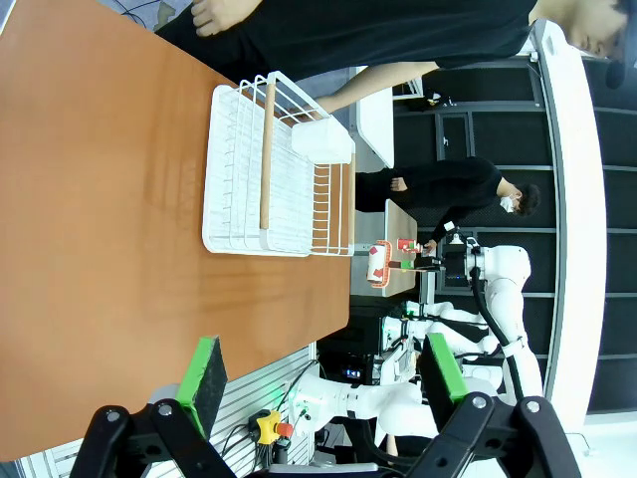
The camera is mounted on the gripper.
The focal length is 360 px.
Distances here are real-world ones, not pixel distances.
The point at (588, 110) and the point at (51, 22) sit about 443 cm from each other.
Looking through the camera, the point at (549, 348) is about 341 cm away.
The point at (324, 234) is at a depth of 107 cm.
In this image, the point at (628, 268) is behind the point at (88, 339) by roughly 251 cm.
